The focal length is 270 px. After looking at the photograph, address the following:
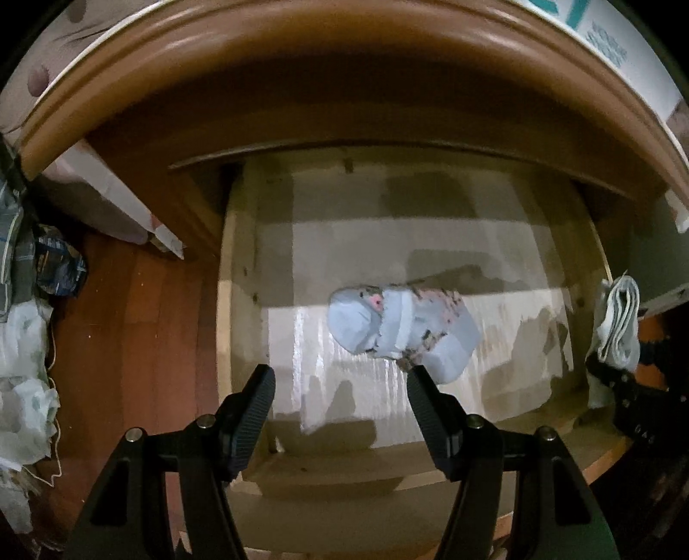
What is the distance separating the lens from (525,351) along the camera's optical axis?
7.99 inches

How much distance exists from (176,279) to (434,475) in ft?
1.924

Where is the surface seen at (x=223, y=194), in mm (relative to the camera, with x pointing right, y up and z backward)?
(-87, 77, -174)

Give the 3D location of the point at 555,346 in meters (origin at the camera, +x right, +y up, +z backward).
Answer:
(0.223, -0.052, -0.202)

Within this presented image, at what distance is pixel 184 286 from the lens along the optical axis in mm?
502

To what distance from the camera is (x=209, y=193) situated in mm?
156

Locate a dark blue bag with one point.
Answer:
(60, 267)

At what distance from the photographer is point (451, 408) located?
0.261 ft

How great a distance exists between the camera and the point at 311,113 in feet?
0.305

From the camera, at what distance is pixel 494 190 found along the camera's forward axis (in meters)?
0.251

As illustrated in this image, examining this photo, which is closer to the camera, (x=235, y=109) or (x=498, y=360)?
(x=235, y=109)

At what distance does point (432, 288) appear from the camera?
220 millimetres

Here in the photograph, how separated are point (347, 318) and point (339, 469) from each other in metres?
0.114

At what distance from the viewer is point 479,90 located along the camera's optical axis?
0.242 ft

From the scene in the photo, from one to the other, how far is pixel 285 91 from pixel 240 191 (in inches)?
4.23

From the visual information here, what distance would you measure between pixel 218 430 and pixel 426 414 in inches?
2.86

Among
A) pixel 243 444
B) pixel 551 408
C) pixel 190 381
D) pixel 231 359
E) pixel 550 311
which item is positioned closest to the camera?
pixel 243 444

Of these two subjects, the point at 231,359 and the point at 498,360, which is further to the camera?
the point at 498,360

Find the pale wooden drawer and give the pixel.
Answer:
(241, 310)
